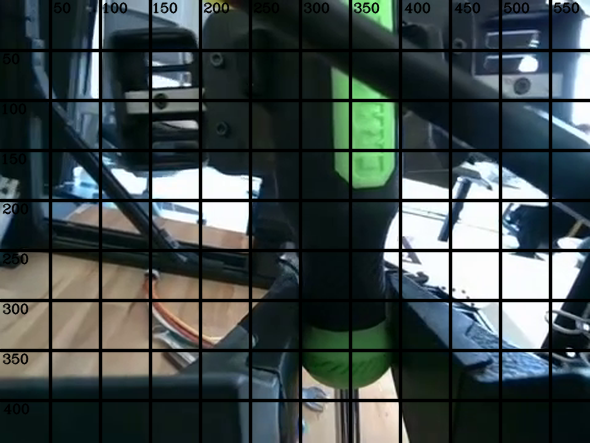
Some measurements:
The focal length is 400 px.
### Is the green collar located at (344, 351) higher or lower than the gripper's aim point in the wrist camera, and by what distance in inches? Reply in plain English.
You need 0.1 inches down.

